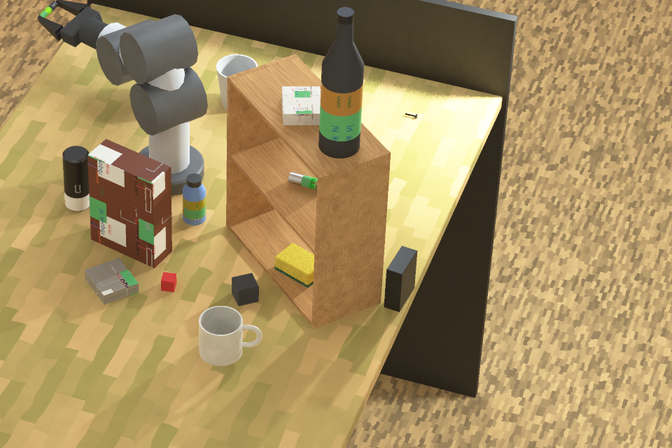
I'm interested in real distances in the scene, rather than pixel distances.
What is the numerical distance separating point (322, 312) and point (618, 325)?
158.0 centimetres

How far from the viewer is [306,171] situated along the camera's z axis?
4.54 metres

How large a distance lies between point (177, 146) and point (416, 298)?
99.3cm

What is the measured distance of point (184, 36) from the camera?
4.62m

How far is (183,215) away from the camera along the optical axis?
470.3 centimetres

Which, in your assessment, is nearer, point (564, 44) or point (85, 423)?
point (85, 423)

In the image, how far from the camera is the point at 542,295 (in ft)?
19.50

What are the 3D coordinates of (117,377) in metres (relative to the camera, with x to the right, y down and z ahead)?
(-0.407, 0.286, 4.366)

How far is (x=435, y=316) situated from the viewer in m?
5.53

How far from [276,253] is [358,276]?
0.24 meters

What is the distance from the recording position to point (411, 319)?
5.56 meters

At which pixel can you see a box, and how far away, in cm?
(301, 105), 435.7 cm

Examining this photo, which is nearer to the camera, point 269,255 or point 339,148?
point 339,148

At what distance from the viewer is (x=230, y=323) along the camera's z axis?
4431mm

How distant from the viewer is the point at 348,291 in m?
4.47

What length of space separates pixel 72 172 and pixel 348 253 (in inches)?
24.35

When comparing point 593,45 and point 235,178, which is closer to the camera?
point 235,178

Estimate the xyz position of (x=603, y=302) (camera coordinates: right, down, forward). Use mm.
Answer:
(676, 198, 5932)
